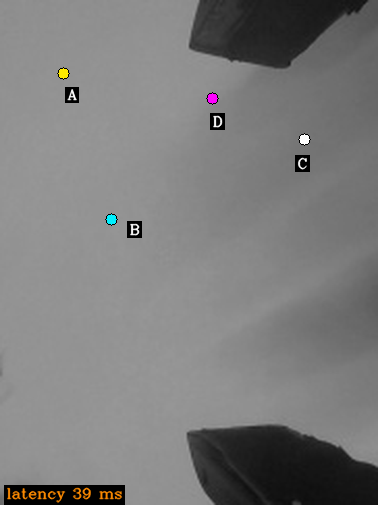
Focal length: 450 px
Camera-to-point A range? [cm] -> 21.7
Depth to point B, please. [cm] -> 19.9
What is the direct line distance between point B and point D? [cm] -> 6.7
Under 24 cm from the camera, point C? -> yes
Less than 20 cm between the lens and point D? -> yes
